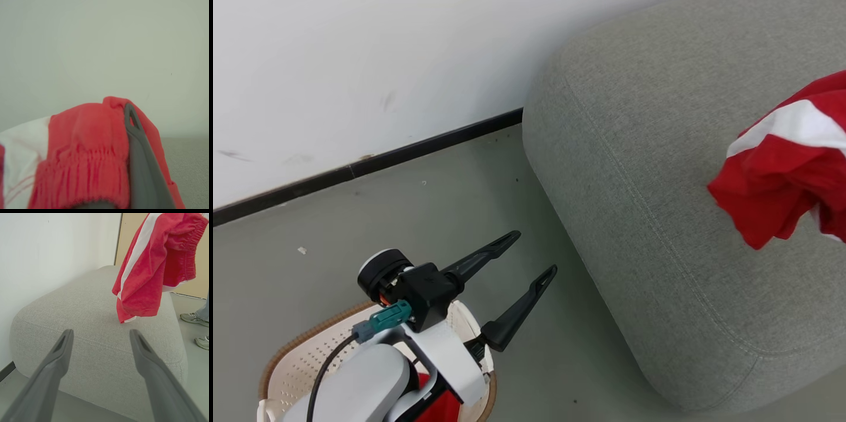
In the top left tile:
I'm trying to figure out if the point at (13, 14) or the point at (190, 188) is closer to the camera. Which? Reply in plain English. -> In the comparison between the point at (13, 14) and the point at (190, 188), the closer to the camera is the point at (190, 188).
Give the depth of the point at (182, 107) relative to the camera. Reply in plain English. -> From where the picture was taken, the point at (182, 107) is about 22.8 in away.
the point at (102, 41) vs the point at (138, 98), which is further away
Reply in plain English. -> Checking the point at (102, 41) against the point at (138, 98), the farther from the camera turns out to be the point at (138, 98).
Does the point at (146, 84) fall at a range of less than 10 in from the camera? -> No.
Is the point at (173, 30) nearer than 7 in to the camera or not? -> No.
